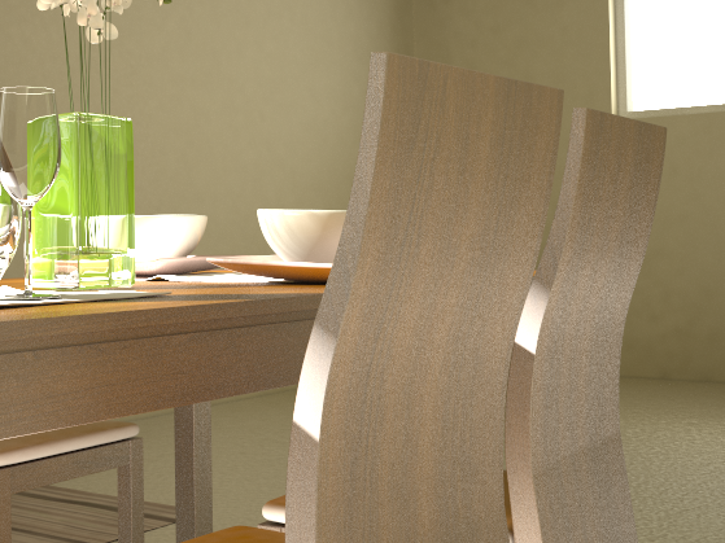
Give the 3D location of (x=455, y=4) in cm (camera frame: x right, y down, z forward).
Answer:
(61, -175, 748)

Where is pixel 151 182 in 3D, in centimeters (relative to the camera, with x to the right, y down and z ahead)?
(-104, -44, 560)

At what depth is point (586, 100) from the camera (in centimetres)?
700

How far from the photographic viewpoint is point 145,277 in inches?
78.3

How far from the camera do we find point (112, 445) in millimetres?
2381

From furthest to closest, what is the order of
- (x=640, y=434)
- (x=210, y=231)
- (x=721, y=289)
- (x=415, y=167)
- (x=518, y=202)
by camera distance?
(x=721, y=289)
(x=210, y=231)
(x=640, y=434)
(x=518, y=202)
(x=415, y=167)

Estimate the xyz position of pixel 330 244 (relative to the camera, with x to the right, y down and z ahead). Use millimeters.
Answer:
(-47, -39, 1648)

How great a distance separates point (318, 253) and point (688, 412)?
4.28m

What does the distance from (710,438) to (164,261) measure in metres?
3.51

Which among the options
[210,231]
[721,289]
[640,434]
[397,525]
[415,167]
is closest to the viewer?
[415,167]

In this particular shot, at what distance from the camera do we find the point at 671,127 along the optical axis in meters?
6.73

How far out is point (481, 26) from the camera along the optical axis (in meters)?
7.38

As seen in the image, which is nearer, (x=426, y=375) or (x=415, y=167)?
(x=415, y=167)

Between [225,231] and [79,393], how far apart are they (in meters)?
5.03

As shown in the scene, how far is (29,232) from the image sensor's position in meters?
1.26

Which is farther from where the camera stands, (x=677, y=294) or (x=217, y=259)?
(x=677, y=294)

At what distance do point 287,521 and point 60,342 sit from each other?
0.26 metres

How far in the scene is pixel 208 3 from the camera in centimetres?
594

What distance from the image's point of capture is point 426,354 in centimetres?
116

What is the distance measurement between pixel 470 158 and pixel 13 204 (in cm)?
54

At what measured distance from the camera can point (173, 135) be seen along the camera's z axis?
5.72 metres

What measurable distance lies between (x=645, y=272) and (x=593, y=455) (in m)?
5.32

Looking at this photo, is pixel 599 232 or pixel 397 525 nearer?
pixel 397 525
